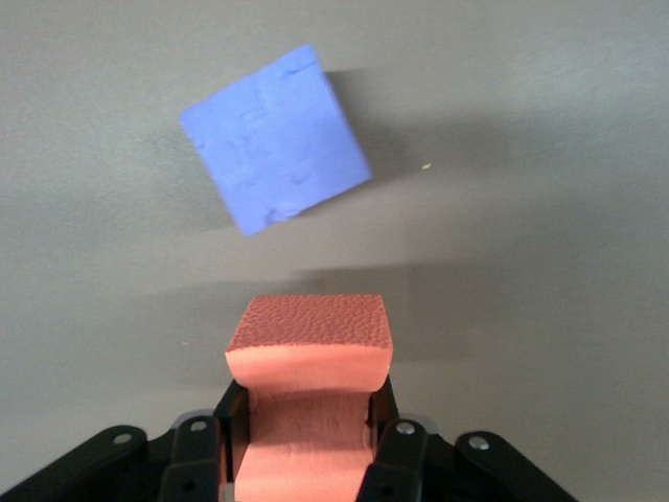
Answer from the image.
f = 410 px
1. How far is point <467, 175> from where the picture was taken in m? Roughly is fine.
0.23
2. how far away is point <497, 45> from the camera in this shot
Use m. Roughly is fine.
0.21
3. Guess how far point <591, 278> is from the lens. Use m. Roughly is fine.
0.24
